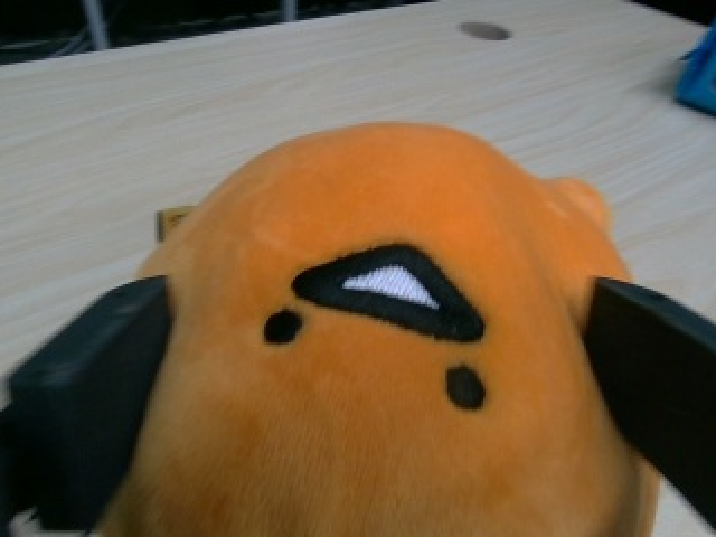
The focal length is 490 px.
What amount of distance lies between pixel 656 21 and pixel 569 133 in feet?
1.036

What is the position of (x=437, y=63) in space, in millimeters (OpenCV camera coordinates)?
(63, -165, 393)

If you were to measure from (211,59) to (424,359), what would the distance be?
352mm

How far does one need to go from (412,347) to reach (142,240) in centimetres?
17.9

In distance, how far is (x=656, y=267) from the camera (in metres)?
0.244

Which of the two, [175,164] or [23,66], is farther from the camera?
[23,66]

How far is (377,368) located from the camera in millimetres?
77

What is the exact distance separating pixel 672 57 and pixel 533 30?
0.411 feet

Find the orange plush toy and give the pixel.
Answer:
(397,336)

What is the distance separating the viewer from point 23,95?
29.9 cm

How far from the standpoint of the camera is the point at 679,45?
18.99 inches

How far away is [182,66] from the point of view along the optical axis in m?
0.348

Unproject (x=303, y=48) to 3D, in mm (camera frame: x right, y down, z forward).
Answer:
(-45, -179, 392)

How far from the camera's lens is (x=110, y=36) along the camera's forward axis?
1665mm

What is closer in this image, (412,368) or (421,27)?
(412,368)

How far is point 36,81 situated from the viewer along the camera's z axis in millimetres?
313

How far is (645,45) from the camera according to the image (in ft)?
1.553

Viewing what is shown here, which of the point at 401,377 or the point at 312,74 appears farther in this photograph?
the point at 312,74
